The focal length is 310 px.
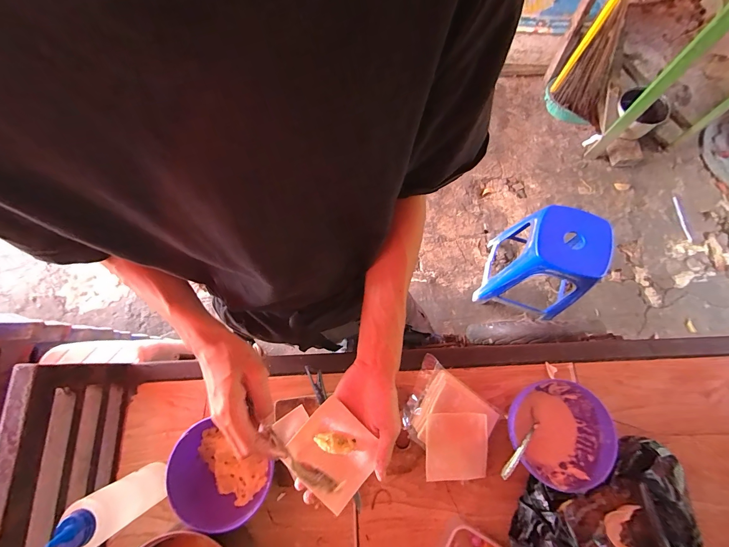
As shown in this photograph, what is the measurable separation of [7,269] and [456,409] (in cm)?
226.1

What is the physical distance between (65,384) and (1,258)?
1.875 m

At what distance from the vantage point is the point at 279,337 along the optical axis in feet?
1.530

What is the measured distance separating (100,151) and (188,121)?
6.0 centimetres

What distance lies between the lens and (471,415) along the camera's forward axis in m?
0.508

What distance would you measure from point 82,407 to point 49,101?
0.496 m

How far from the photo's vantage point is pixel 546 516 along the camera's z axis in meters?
0.457

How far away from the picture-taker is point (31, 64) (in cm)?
14.9

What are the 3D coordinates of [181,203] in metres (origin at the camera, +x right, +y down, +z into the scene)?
(-0.140, -0.054, 0.238)

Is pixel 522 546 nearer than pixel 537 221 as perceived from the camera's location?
Yes

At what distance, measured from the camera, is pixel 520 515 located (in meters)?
0.478

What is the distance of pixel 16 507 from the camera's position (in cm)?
37.2

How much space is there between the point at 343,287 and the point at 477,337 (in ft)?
2.730

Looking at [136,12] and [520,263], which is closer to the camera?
[136,12]

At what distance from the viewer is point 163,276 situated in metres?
0.382

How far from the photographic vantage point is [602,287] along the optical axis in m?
1.487

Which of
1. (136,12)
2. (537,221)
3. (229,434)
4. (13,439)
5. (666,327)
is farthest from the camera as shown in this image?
(666,327)

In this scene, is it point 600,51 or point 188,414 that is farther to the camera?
point 600,51

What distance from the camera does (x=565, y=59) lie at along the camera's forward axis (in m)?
1.592

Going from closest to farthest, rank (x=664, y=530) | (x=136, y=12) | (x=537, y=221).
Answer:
(x=136, y=12)
(x=664, y=530)
(x=537, y=221)

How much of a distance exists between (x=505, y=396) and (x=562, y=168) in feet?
5.113

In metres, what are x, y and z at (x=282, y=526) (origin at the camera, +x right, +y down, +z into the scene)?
(-0.132, 0.410, 0.504)

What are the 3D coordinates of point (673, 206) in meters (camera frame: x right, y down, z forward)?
(1.554, -0.339, 1.569)
